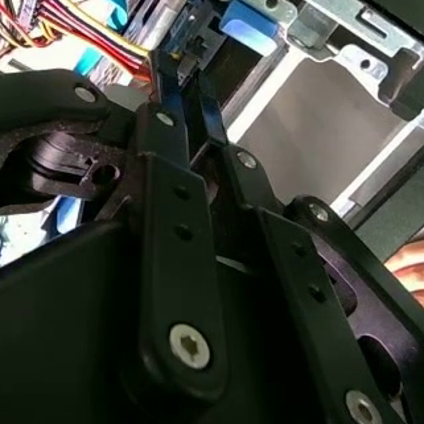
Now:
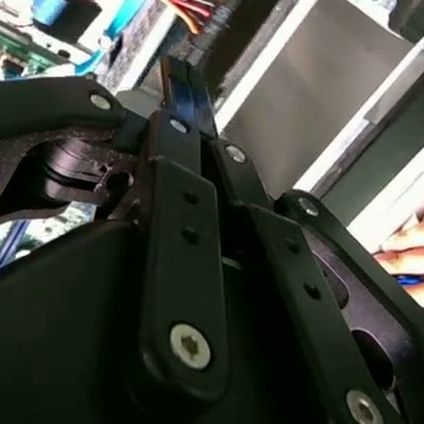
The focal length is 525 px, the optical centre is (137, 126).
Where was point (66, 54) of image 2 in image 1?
hidden
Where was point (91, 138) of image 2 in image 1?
moved
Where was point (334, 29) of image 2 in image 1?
[321, 76]
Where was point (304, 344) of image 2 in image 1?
on the gripper
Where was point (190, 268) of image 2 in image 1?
on the gripper
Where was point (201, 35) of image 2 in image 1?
hidden
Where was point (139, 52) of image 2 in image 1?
hidden
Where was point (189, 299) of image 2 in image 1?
on the gripper
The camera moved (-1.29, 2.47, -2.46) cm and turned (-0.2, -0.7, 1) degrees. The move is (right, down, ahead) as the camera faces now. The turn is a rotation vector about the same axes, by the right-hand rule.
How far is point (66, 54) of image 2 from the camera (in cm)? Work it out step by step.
Same point in image 1: hidden, so can't triangulate
Estimated depth ≈ 34.8 cm
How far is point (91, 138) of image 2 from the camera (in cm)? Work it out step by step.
Same point in image 1: it moved, so can't triangulate
Estimated depth ≈ 11.0 cm
